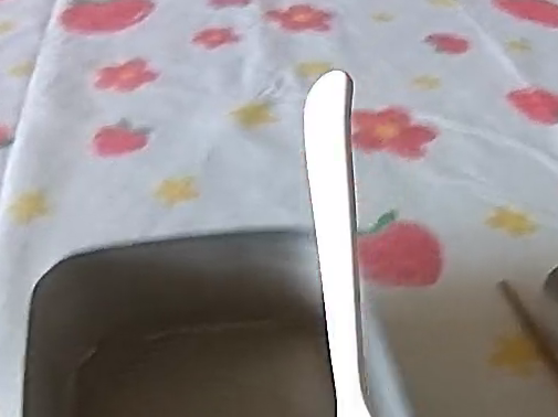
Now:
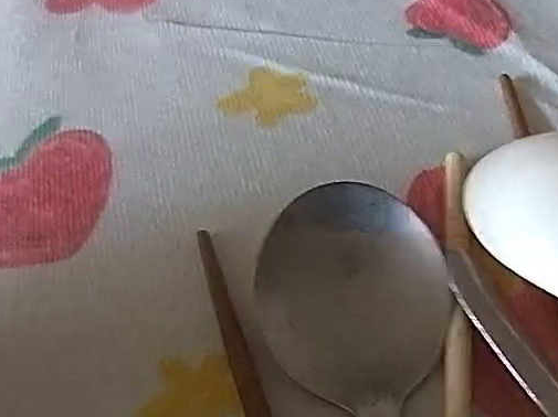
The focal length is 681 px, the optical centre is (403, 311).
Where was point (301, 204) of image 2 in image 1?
[554, 272]
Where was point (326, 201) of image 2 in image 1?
out of view
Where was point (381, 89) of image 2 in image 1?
out of view
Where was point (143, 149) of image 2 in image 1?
[453, 237]
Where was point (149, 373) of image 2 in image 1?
[492, 340]
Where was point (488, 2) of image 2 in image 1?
out of view
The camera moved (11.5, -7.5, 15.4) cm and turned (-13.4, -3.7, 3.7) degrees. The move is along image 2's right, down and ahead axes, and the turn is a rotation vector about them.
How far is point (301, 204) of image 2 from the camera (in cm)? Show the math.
Same point in image 1: (554, 272)
Lens distortion: small
Corrected for the turn = (554, 272) rotated by (13.4, 3.7, -3.7) degrees = (600, 93)
Parallax in x = 600 - 301 = 299 px
Pixels from centre = 600 - 403 = 197 px
Depth = (focal length · move right - pixels from centre · move ahead) / parallax = (681 · 11.5 - 197 · 15.4) / 299 = (7831.5 - 3033.8) / 299 = 4797.7 / 299 = 16.0 cm
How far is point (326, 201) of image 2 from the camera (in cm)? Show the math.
Same point in image 1: out of view, so can't triangulate
Depth ≈ 15.5 cm
